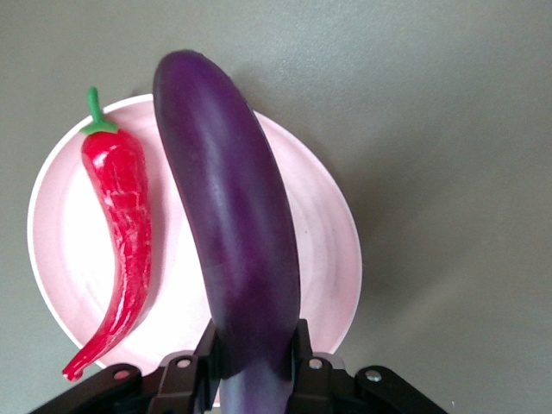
<question>What's the depth to the chili pepper at (121, 250) in centimeters?</question>
<answer>18.9 cm</answer>
<question>What's the distance to the eggplant at (228, 232) from the camera position in centimeters?</question>
<answer>11.7 cm</answer>
<question>For this photo, is the pink plate at (331, 250) or the surface at (285, 300) closer to the camera?</question>
<answer>The surface at (285, 300)</answer>
<question>I'm trying to tell which is farther from the camera, the surface at (198, 25) or the surface at (233, 213).</question>
<answer>The surface at (198, 25)</answer>
